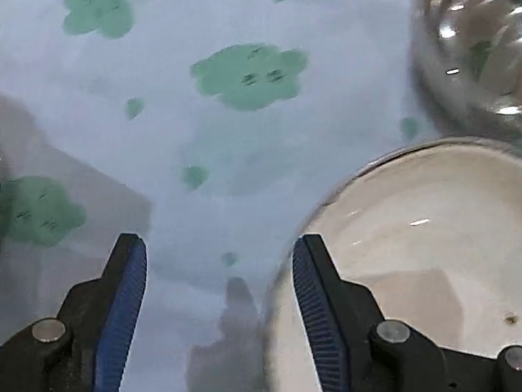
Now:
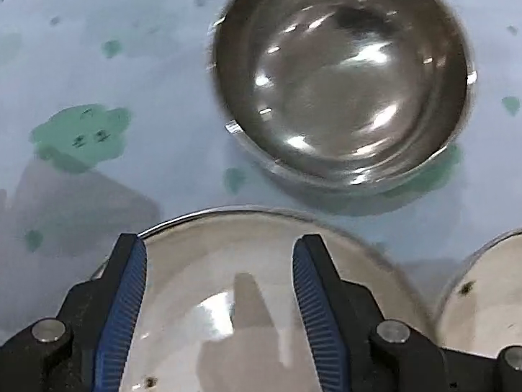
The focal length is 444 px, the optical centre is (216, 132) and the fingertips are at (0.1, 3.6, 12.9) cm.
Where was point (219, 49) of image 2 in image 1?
out of view
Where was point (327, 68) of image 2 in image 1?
[499, 34]
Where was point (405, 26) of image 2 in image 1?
out of view
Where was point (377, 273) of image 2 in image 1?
out of view
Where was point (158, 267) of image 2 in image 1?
[362, 198]
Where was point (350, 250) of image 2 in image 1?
out of view
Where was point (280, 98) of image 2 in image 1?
[466, 51]
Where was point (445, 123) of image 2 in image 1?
out of view
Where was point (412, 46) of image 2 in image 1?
out of view
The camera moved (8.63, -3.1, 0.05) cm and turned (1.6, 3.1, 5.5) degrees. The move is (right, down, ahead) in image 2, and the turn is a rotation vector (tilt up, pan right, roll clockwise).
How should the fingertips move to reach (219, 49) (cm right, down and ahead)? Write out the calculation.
In image 1: out of view, so can't triangulate
Estimated depth ≈ 20.7 cm
Right of the camera = (x - centre x) · depth / focal length = (219 - 216) · 20.7 / 444 = 0.1 cm
Down from the camera = (y - centre y) · depth / focal length = (49 - 132) · 20.7 / 444 = -3.9 cm
From the fingertips = (right, down, depth) - fingertips = (0.1, -3.9, 20.7) - (0.1, 3.6, 12.9) = (0.0, -7.5, 7.8) cm
Is that point where the fingertips would close? no
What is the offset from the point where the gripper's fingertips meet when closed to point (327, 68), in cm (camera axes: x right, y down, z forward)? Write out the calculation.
In image 1: (499, 34)
Lens distortion: too large to triangulate
Estimated depth ≈ 21.9 cm
Right of the camera ≈ 5.7 cm
Down from the camera ≈ -3.2 cm
From the fingertips = (right, down, depth) - fingertips = (5.7, -3.2, 21.9) - (0.1, 3.6, 12.9) = (5.6, -6.8, 9.0) cm
Is that point where the fingertips would close? no
